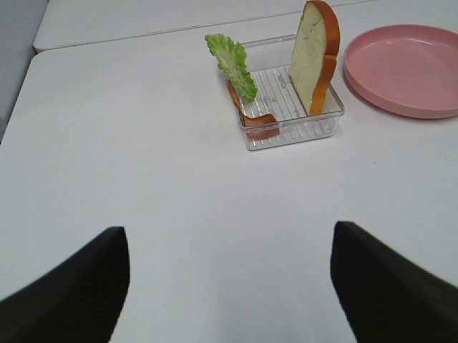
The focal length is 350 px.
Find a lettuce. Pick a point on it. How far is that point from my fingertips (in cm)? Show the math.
Where the fingertips would meet: pixel (227, 248), depth ≈ 12.1 cm
Lettuce: pixel (232, 64), depth ≈ 53.5 cm
Ahead = object depth − fingertip depth = 53.5 − 12.1 = 41.4 cm
Right of the fingertips ≈ 0.8 cm
Down from the fingertips ≈ -17.0 cm
Distance = √(ahead² + right² + down²) = √(41.4² + 0.8² + (-17.0)²) = 44.8 cm
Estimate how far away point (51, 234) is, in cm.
41.1
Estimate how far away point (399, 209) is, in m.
0.401
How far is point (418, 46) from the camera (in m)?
0.586
